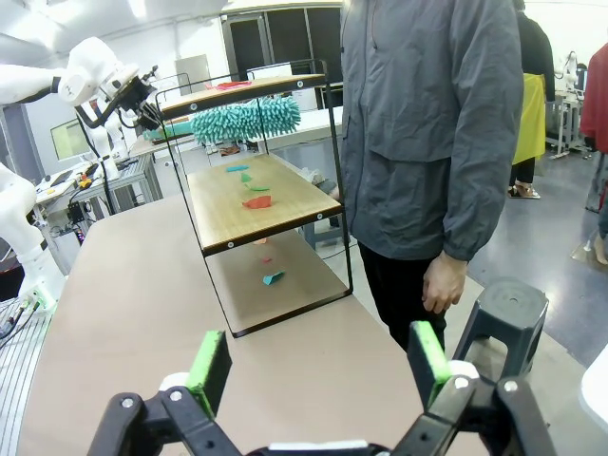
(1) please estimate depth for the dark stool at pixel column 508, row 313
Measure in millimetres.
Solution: ~957 mm
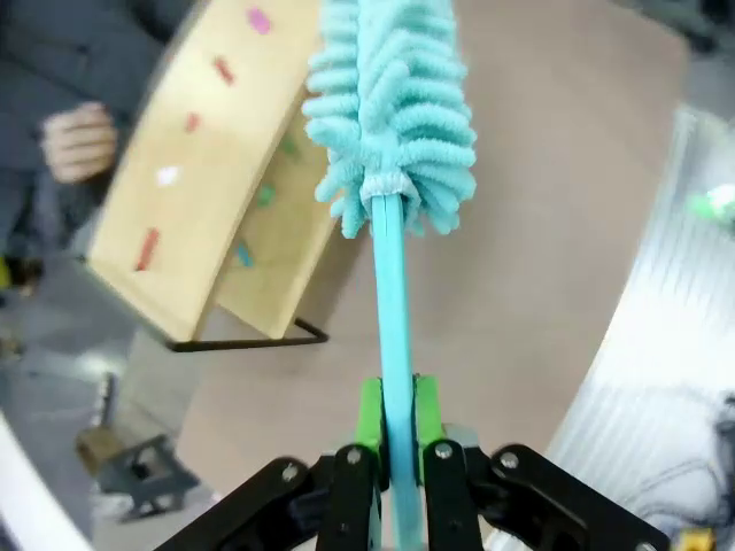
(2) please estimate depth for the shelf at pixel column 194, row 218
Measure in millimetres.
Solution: ~372 mm
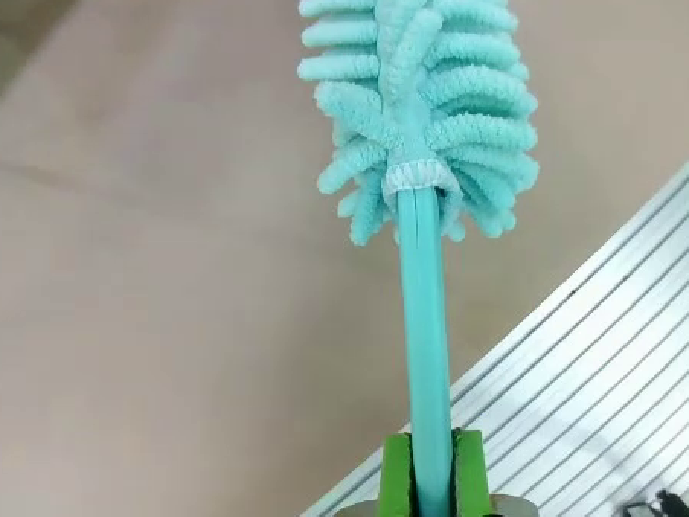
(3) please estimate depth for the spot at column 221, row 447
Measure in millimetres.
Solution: ~411 mm
